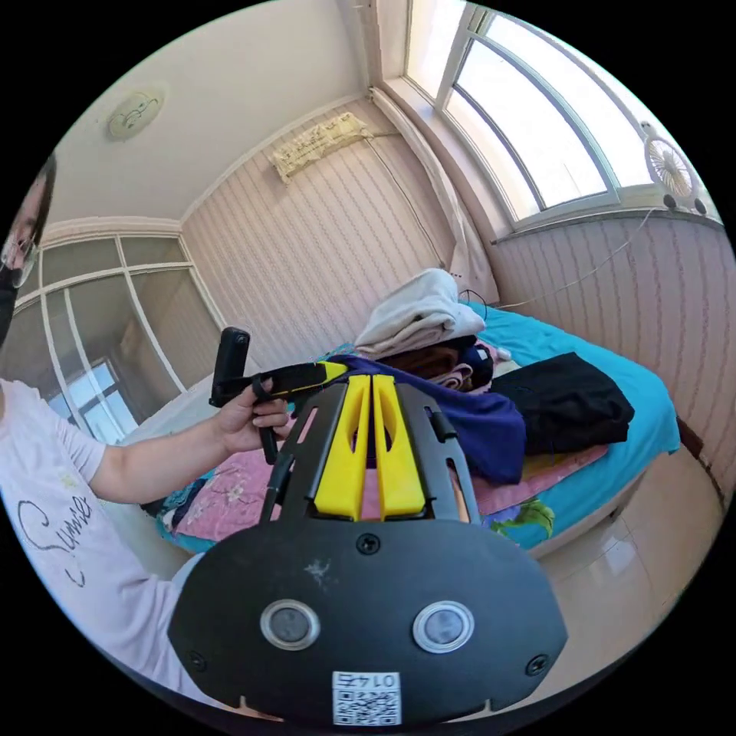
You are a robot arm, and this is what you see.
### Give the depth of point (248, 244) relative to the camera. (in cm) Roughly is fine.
180 cm or so.

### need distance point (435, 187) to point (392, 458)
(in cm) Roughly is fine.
~208 cm

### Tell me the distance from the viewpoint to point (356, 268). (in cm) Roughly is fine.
That's 186 cm.

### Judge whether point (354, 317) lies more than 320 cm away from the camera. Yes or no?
no

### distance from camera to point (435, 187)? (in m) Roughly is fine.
About 1.32 m from the camera.

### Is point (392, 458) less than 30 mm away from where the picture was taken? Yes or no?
no

